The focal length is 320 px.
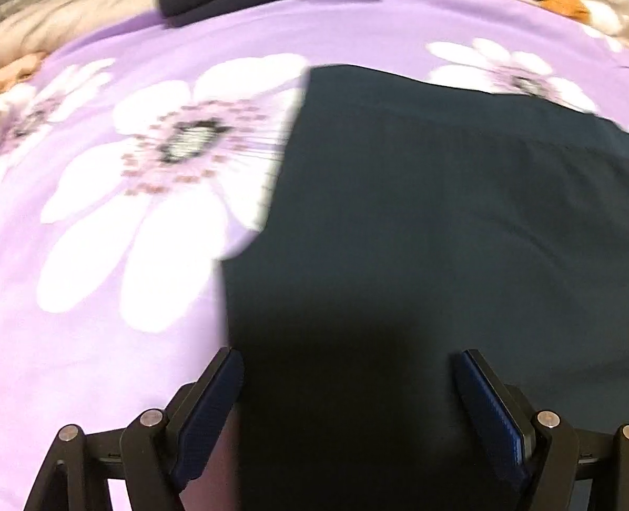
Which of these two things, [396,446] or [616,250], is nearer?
[396,446]

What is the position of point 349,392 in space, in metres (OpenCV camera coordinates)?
(0.013, 0.053, 0.117)

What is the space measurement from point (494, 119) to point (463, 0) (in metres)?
0.342

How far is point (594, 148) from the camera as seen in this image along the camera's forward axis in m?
0.179

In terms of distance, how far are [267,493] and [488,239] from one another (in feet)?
0.514

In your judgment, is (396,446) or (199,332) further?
(199,332)

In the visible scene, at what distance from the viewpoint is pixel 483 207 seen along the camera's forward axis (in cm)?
15.9

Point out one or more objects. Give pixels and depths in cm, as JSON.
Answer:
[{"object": "purple bedspread", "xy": [89, 327], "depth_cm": 14.0}, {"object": "dark garment", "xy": [457, 248], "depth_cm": 14.7}]

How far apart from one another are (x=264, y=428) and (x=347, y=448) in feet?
0.109

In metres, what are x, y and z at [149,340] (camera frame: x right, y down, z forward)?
(-0.080, 0.040, 0.137)

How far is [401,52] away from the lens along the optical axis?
0.275m

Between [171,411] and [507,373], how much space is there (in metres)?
0.129

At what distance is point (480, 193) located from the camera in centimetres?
16.4

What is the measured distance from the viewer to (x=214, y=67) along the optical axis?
10.20 inches

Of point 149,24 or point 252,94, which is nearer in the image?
point 252,94

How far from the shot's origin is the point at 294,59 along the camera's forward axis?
262mm

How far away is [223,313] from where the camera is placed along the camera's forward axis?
14.4 cm

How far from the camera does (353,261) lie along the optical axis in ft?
0.474
